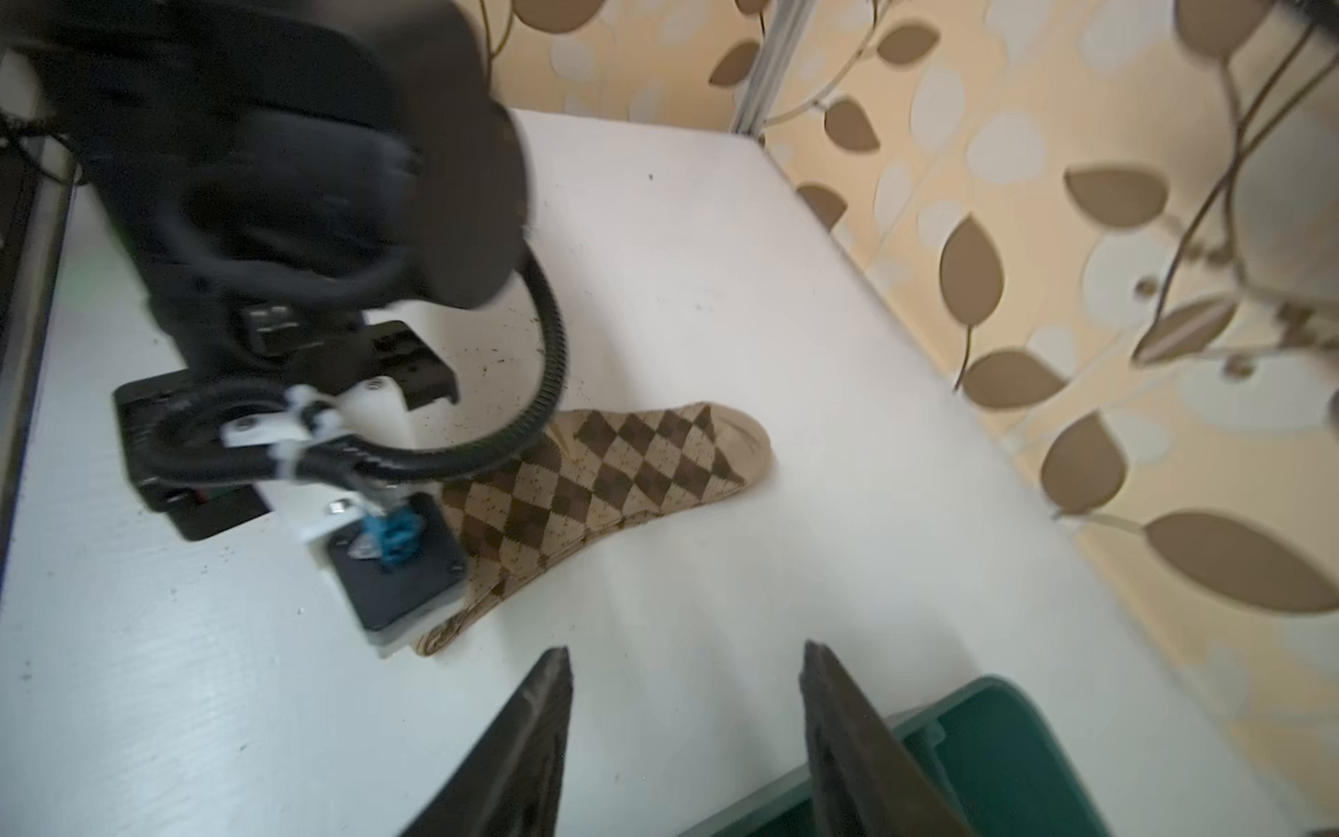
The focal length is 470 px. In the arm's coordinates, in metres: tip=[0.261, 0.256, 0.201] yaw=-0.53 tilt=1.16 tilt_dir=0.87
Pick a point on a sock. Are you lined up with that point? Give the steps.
Sock: at (637, 464)
Going straight down, the gripper lands at: (541, 748)
Offset right in the picture ≈ 0.039 m
Offset up in the picture ≈ 0.159 m
Picture right, in the arm's axes = (cos(yaw), sin(yaw)) = (cos(-0.53), sin(-0.53)) = (0.863, -0.506)
Picture up, in the arm's axes = (-sin(yaw), cos(yaw)) = (0.506, 0.863)
Move = offset right × picture right + offset up × picture up = 0.039 × (0.863, -0.506) + 0.159 × (0.506, 0.863) = (0.114, 0.117) m
Target = tip + move = (0.261, 0.256) + (0.114, 0.117) = (0.375, 0.373) m
Length of the move = √(0.114² + 0.117²) = 0.163 m
Lined up (within 0.02 m)? 0.163 ≥ 0.02, so no
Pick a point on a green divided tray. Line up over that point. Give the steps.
Green divided tray: at (1015, 724)
Going straight down, the gripper lands at: (541, 748)
Offset right in the picture ≈ 0.235 m
Offset up in the picture ≈ 0.009 m
Picture right, in the arm's axes = (cos(yaw), sin(yaw)) = (cos(-0.53), sin(-0.53)) = (0.863, -0.506)
Picture up, in the arm's axes = (-sin(yaw), cos(yaw)) = (0.506, 0.863)
Move = offset right × picture right + offset up × picture up = 0.235 × (0.863, -0.506) + 0.009 × (0.506, 0.863) = (0.207, -0.111) m
Target = tip + move = (0.261, 0.256) + (0.207, -0.111) = (0.468, 0.145) m
Length of the move = √(0.207² + (-0.111)²) = 0.235 m
Already lined up (within 0.02 m)? 0.235 ≥ 0.02, so no
